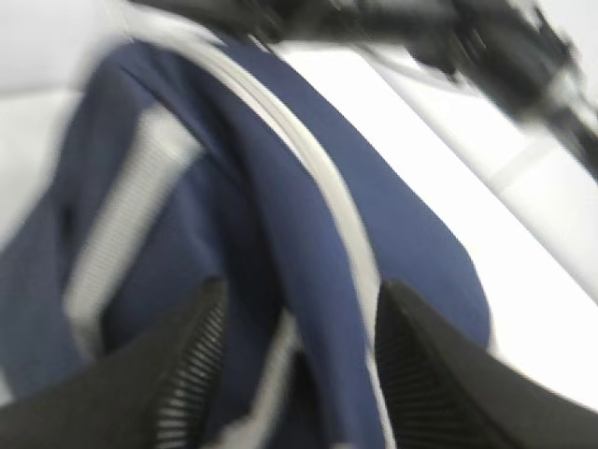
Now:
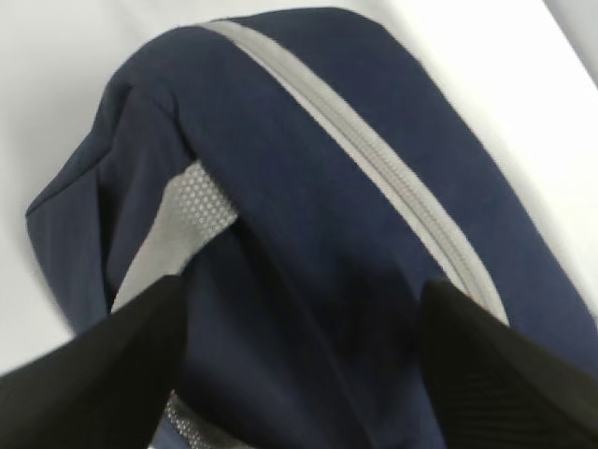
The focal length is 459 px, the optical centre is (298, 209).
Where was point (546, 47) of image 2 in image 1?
[427, 145]
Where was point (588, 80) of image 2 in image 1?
[468, 169]
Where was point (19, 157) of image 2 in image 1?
out of view
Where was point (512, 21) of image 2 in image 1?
[395, 128]
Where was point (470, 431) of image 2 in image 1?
on the gripper
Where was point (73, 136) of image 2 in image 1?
[6, 214]
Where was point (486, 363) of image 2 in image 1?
on the gripper
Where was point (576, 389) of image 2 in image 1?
on the gripper
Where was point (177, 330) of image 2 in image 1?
on the gripper
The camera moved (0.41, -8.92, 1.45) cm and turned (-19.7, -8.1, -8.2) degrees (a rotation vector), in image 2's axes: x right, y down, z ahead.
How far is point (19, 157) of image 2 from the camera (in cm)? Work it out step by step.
Match in image 1: out of view, so can't triangulate
Depth by eye: about 30.6 cm
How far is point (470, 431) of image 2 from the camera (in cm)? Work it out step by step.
Match in image 1: it moves with the camera, so can't triangulate
Depth by eye: about 8.9 cm
